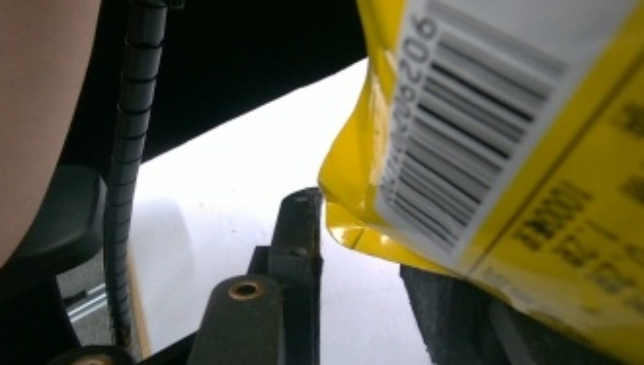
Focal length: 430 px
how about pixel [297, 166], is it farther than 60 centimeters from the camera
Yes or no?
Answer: No.
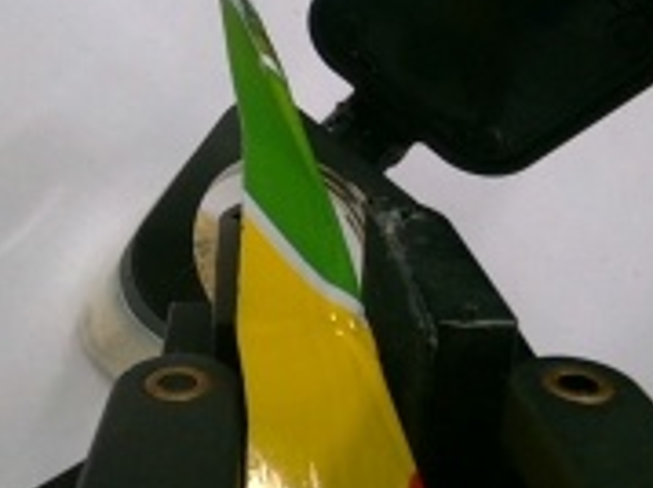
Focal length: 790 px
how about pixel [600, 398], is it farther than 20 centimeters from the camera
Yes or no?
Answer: No.
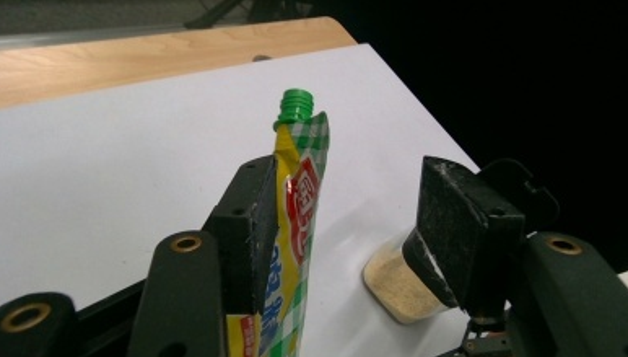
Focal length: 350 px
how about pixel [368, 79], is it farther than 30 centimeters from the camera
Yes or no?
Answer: Yes.
